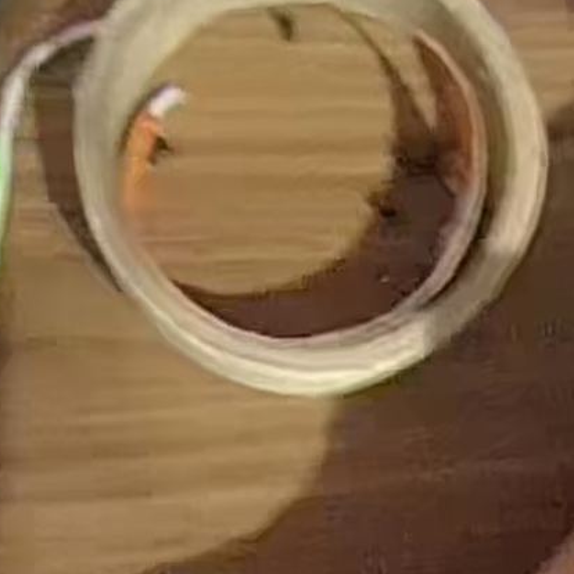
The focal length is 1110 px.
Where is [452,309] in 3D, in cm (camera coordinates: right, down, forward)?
(3.1, 0.4, 20.7)

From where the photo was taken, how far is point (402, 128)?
0.773 feet

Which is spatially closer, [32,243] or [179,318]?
[179,318]

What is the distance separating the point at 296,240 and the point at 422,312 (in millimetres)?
37

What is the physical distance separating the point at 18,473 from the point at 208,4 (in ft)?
0.321

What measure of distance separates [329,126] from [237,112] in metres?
0.019

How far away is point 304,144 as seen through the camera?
236mm

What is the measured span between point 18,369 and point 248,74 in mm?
78

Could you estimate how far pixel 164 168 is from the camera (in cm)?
23.2

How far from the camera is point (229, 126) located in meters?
0.236

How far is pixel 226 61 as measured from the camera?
9.38 inches

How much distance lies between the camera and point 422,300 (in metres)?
0.207

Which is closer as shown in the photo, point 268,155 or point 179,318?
point 179,318

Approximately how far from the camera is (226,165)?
0.233 m

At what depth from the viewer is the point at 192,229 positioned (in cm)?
22.9

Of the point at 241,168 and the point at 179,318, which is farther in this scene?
the point at 241,168

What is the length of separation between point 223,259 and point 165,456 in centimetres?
4.1

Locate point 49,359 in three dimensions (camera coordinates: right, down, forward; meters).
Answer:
(-0.047, 0.014, 0.220)

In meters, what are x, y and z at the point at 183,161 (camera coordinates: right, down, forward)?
(-0.021, -0.026, 0.233)

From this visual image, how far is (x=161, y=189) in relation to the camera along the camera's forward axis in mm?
230

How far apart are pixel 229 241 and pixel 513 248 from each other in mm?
58
